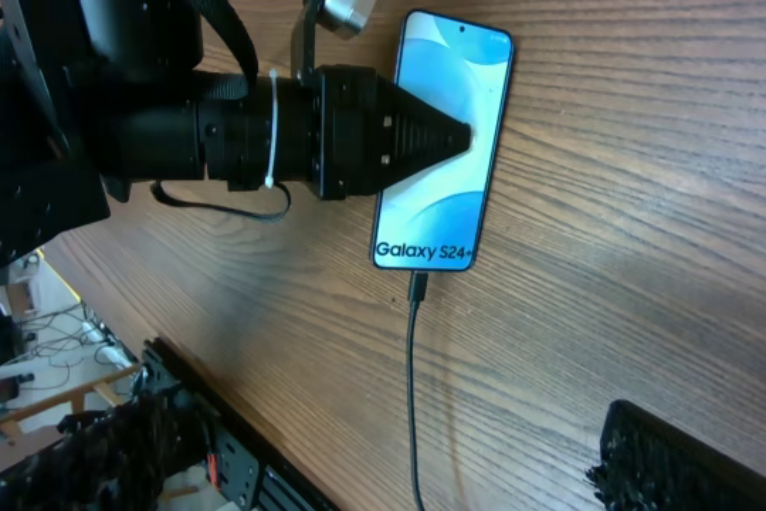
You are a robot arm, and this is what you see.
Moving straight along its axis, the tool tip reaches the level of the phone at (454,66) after 238 mm.
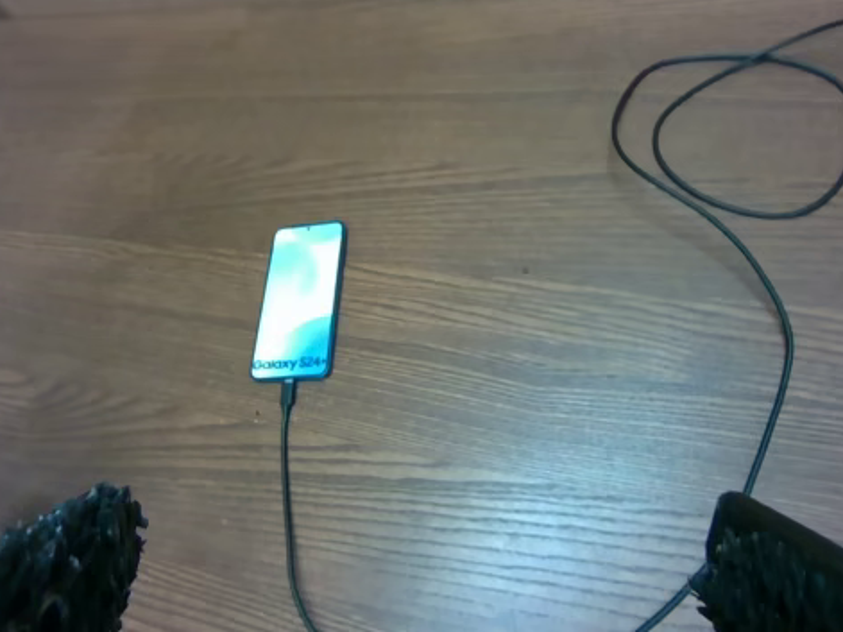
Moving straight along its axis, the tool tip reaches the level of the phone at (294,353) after 376 mm.
